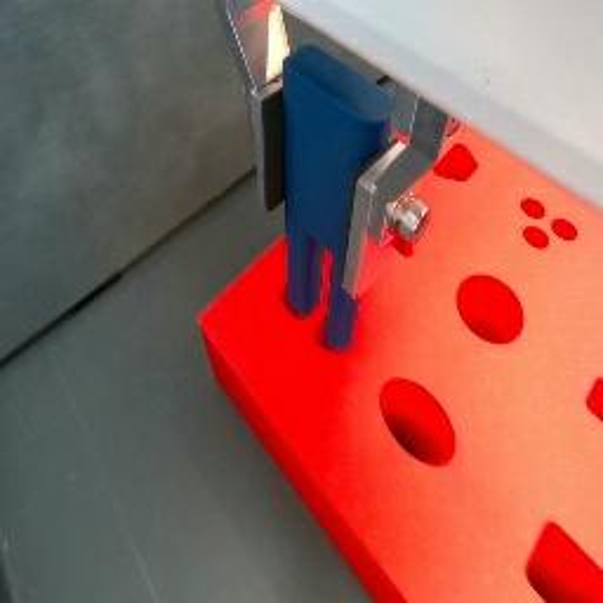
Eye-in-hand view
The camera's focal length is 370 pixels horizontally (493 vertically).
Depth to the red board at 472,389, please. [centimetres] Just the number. 18
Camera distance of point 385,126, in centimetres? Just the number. 11
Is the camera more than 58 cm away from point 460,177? No
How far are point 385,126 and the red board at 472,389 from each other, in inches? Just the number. 5
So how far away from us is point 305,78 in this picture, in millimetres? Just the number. 114
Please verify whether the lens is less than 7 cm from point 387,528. No
